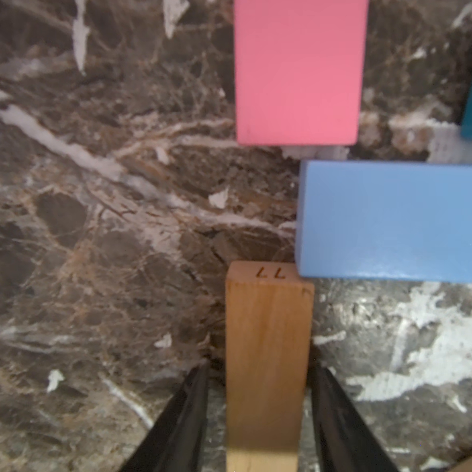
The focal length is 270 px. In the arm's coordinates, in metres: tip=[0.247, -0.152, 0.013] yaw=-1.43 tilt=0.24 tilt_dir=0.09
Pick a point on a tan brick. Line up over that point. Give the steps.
Tan brick: pixel (268, 366)
Spot straight below the gripper: (260, 382)
Gap right in the image ≈ 0.003 m
Gap up in the image ≈ 0.016 m
Image right, in the arm's axes = (cos(yaw), sin(yaw)) = (cos(-1.43), sin(-1.43)) = (0.140, -0.990)
Image up, in the arm's axes = (-sin(yaw), cos(yaw)) = (0.990, 0.140)
Move = gap right × image right + gap up × image up = 0.003 × (0.140, -0.990) + 0.016 × (0.990, 0.140) = (0.016, -0.001) m
New position = tip + move = (0.247, -0.152) + (0.016, -0.001) = (0.263, -0.153) m
Distance to move = √(0.016² + (-0.001)²) = 0.016 m
Lined up already (within 0.02 m)? 0.016 < 0.02, so yes
